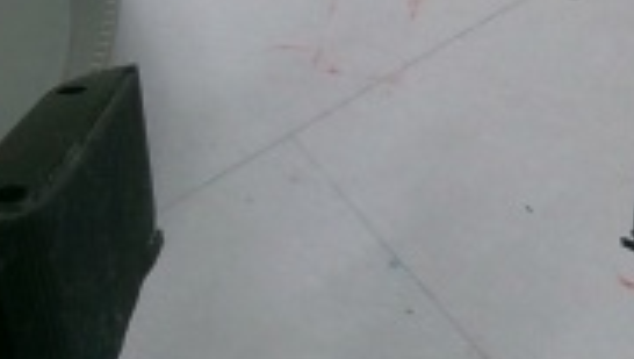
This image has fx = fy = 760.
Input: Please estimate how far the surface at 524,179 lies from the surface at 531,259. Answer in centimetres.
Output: 2.2
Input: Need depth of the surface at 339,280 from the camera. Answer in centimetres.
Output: 16.9
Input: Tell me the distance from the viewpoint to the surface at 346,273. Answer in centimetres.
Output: 17.0
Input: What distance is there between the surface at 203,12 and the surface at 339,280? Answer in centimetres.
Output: 8.9
